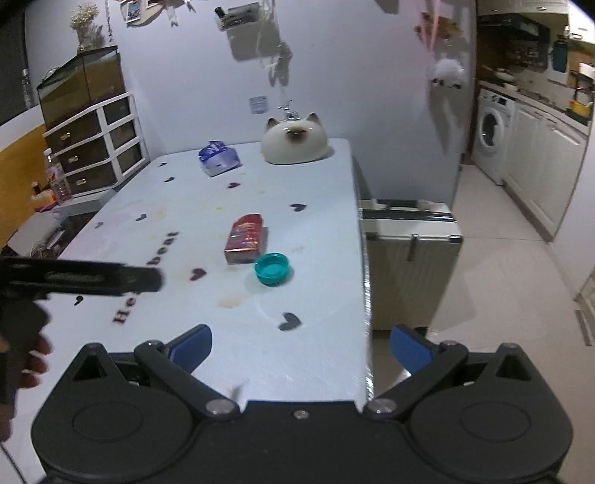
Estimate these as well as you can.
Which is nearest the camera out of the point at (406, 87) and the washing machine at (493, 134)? point at (406, 87)
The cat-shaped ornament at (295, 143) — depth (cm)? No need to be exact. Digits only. 64
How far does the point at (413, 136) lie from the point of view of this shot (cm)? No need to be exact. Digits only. 77
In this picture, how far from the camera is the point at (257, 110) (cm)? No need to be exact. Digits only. 78
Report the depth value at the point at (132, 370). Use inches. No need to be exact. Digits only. 3
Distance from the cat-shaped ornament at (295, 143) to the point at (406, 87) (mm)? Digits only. 399
